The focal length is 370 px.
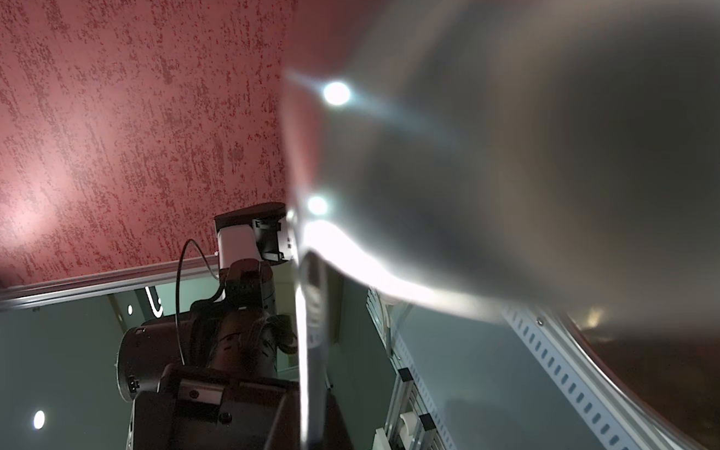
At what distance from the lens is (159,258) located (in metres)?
0.777

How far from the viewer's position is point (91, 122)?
56.8 centimetres

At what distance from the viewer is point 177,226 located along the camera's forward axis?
74.6 cm

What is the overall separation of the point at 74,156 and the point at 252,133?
32.4cm

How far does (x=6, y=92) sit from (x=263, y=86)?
0.412 m

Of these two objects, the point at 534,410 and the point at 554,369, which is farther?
the point at 534,410

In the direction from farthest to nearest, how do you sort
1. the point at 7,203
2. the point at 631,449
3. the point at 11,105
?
the point at 7,203
the point at 11,105
the point at 631,449

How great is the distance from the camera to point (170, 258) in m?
0.788

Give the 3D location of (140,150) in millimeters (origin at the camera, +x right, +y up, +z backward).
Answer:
(-409, 129, -627)

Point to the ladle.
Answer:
(311, 365)

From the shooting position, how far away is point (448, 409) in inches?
31.46

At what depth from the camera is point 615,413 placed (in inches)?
17.73

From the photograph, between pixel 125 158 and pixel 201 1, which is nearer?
pixel 201 1

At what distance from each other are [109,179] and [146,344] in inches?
19.59

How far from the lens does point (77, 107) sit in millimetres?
547

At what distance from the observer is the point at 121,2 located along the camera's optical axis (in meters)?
0.493

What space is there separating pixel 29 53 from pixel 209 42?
27.3 centimetres

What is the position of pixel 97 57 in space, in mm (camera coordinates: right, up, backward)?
(-420, 250, -519)
